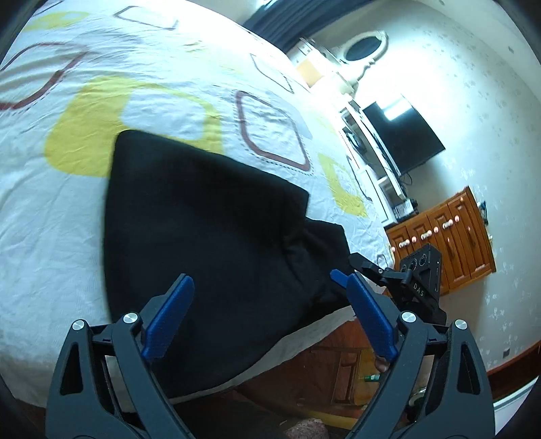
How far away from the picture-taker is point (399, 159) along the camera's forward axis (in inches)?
60.99

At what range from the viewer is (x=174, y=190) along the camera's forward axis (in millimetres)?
187

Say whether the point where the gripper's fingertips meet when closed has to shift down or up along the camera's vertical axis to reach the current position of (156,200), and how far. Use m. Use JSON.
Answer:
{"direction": "up", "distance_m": 0.051}

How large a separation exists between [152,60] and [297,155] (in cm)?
39.8

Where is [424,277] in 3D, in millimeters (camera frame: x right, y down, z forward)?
(214, 83, 222)

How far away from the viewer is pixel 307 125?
658 millimetres

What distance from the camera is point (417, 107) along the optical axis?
159.7 centimetres

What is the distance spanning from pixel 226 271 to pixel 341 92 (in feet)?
8.589

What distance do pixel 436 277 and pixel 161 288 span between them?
0.316 metres

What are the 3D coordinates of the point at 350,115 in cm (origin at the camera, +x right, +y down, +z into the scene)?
(87.2, -110.5, 193.9)

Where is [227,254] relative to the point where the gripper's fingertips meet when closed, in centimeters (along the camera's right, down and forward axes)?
(-4.4, 0.3, 7.9)

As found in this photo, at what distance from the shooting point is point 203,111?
310 mm

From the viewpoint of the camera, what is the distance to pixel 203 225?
0.201 metres

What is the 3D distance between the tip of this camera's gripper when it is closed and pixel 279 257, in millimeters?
136

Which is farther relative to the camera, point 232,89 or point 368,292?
point 232,89

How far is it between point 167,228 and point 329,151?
646 mm

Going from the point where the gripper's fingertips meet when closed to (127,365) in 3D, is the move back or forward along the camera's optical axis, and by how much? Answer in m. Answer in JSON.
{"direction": "back", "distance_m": 0.090}

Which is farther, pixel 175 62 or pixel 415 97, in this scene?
pixel 415 97

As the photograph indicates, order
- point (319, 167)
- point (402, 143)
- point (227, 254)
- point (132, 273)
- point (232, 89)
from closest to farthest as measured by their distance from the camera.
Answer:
point (132, 273)
point (227, 254)
point (232, 89)
point (319, 167)
point (402, 143)

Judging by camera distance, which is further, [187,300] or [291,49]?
[291,49]

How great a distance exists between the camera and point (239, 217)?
23.2 cm

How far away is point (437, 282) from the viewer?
197 mm

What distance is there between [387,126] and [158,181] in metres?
2.134

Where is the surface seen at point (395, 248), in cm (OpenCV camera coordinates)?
(97.5, 23.6, 139.9)

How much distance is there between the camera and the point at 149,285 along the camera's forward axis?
14.3cm

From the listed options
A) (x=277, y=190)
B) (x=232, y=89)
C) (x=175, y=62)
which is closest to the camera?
(x=277, y=190)

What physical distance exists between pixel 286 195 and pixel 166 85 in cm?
28.2
